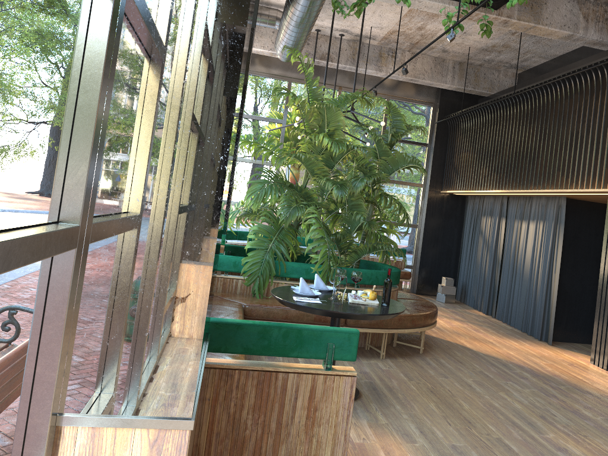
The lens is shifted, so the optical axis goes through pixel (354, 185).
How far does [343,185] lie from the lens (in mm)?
6140

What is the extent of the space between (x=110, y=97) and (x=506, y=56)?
8485mm

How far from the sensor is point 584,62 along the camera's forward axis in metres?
7.34

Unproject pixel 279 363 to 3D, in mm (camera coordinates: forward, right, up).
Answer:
(2762, -391, -932)

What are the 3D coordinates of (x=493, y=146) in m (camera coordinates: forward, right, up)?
(8.51, 2.25, 0.64)

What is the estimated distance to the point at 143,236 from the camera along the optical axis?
161 cm

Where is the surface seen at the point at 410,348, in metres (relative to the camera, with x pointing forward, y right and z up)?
(5.97, 0.64, -1.85)

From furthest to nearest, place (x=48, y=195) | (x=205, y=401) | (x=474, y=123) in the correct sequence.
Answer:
(x=474, y=123) > (x=205, y=401) > (x=48, y=195)

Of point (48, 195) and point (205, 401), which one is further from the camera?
point (205, 401)

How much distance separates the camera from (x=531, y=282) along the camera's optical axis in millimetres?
7792

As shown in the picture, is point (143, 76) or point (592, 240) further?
point (592, 240)

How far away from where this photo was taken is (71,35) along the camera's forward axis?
4.57 feet

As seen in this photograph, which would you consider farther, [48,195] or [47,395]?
[47,395]

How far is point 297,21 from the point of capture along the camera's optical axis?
5.95 metres

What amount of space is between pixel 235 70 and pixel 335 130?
4695 mm

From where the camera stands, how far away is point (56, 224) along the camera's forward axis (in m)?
1.44

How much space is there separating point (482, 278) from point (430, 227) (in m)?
1.56

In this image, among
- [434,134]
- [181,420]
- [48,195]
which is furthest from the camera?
[434,134]

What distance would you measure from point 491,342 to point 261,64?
626cm

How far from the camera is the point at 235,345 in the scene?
2.67m

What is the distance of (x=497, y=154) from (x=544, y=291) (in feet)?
7.43

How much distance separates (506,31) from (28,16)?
7730mm

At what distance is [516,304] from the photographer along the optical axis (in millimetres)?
8036
